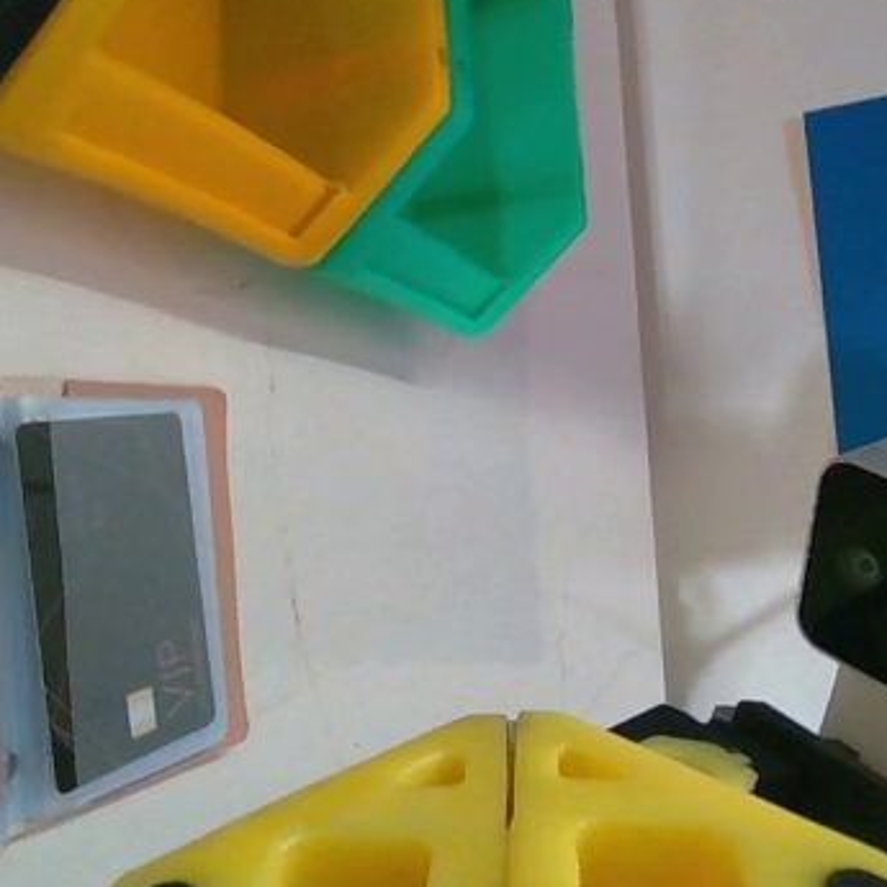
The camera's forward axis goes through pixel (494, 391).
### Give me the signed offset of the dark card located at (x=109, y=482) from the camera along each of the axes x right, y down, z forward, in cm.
(-9.6, 2.2, 25.0)

